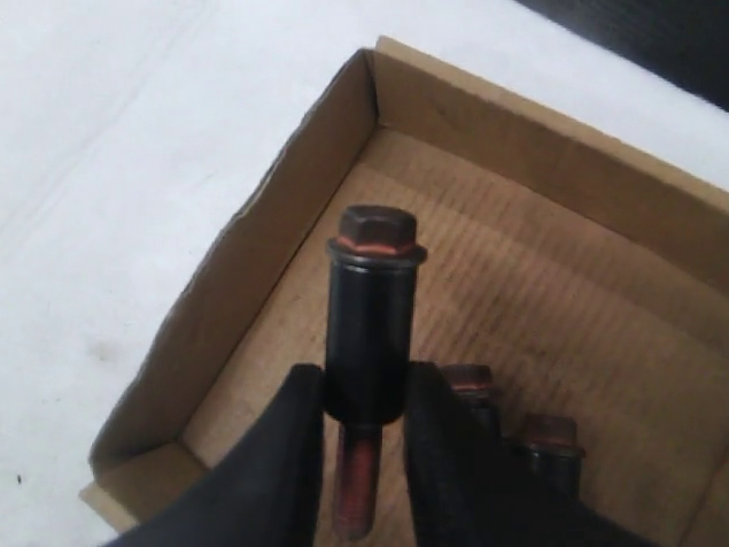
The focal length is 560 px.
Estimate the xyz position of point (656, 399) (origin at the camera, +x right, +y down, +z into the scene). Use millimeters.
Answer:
(90, 39, 176)

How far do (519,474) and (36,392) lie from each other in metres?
0.188

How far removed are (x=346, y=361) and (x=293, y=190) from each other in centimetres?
8.4

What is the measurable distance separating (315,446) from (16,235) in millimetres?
180

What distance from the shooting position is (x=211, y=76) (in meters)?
0.222

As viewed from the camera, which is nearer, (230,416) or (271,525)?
(271,525)

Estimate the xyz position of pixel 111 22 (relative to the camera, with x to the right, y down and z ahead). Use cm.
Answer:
(-10.7, -10.6, 23.4)

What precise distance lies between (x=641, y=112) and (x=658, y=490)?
0.407 feet

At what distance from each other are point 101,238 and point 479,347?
145 mm

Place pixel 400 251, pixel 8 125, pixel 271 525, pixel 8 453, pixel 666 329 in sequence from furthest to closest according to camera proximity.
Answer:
1. pixel 8 125
2. pixel 8 453
3. pixel 666 329
4. pixel 400 251
5. pixel 271 525

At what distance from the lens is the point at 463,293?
190 millimetres

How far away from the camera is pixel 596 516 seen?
6.8 centimetres

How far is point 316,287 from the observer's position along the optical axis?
19.7 centimetres

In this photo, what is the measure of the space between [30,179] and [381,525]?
0.606 ft

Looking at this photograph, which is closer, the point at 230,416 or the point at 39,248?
the point at 230,416

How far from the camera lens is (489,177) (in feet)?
0.643

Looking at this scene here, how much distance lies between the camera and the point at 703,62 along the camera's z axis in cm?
19.8

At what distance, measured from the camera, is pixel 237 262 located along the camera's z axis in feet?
0.574

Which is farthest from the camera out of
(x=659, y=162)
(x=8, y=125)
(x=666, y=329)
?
(x=8, y=125)

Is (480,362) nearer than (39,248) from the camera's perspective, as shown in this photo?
Yes

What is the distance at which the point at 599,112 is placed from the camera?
199mm

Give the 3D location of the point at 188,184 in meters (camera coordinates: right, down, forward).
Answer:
(-0.067, -0.034, 0.213)

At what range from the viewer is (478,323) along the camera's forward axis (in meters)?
0.187
